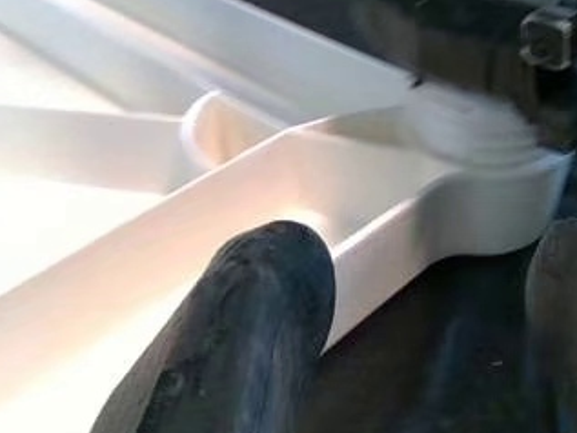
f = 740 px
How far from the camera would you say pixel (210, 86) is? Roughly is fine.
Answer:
About 26 centimetres
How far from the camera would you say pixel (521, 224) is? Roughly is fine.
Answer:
About 21 centimetres
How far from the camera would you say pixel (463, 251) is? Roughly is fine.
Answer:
About 22 centimetres
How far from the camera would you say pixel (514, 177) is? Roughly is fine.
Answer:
About 20 centimetres
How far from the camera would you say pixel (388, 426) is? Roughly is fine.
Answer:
About 18 centimetres
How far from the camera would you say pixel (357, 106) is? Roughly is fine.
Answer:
About 23 centimetres
